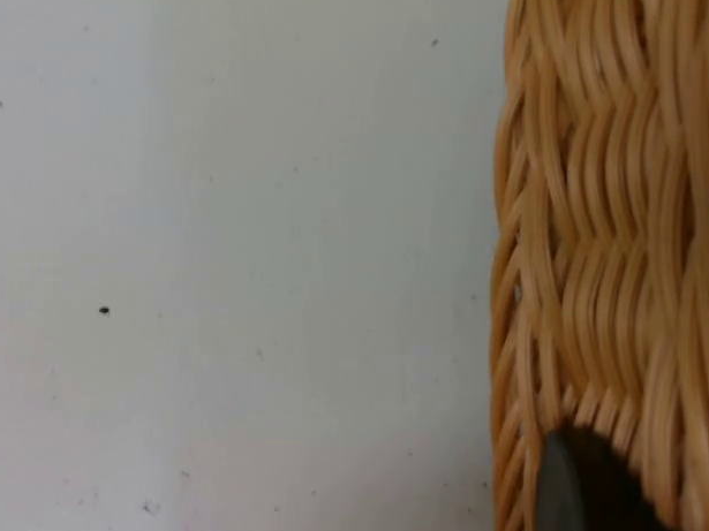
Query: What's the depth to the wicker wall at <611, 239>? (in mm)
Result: Approximately 104 millimetres
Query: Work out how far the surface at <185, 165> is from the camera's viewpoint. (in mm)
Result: Approximately 145 millimetres
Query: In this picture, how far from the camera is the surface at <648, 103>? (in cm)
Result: Approximately 9.7 centimetres
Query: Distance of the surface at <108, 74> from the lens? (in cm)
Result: Approximately 13.7 centimetres
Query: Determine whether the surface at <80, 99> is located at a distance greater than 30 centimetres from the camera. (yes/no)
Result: No
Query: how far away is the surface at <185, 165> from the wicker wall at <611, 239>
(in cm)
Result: Approximately 8.5 centimetres
